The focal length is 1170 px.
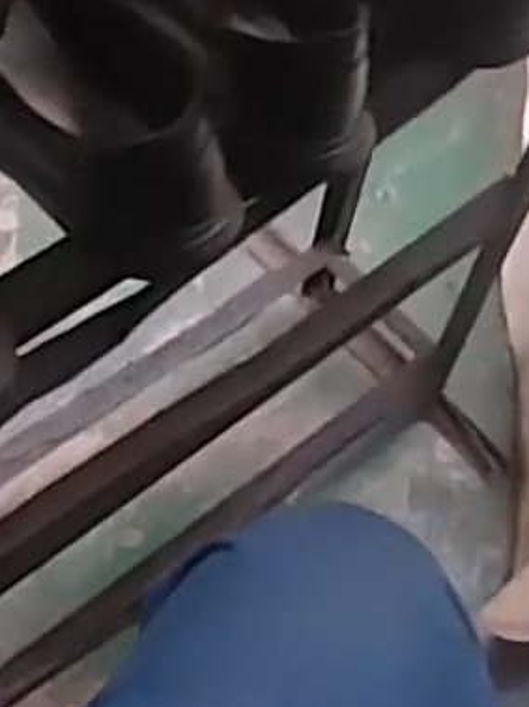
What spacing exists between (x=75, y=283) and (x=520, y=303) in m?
0.86

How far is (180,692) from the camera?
42.9 cm

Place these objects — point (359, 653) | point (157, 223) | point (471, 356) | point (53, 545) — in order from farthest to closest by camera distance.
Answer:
point (471, 356)
point (53, 545)
point (157, 223)
point (359, 653)

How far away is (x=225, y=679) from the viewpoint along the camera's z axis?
425 mm

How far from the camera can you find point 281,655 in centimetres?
42.3

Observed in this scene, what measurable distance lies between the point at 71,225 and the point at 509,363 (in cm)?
86.5

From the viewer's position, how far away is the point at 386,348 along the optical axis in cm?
128.7

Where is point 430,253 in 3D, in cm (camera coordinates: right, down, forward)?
(13.0, -7.9, 92.6)

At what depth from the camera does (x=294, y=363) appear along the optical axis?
0.86 m

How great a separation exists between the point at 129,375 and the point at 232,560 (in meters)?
0.73

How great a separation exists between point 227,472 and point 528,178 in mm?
483

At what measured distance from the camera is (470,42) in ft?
2.09

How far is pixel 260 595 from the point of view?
1.433ft

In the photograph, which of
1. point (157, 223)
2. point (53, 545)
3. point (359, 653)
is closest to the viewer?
point (359, 653)

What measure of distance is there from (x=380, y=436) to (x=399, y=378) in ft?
0.24

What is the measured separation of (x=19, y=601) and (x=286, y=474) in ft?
0.97

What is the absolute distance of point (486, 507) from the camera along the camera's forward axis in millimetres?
1274

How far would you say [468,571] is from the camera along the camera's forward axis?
1.22m

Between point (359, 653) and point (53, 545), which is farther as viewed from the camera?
point (53, 545)

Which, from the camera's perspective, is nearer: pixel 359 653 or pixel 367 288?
pixel 359 653

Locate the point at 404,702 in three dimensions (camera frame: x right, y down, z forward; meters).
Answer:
(0.050, 0.125, 0.431)

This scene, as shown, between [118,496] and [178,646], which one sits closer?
[178,646]

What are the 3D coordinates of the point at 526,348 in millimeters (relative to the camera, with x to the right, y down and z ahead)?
(286, -6, 1305)
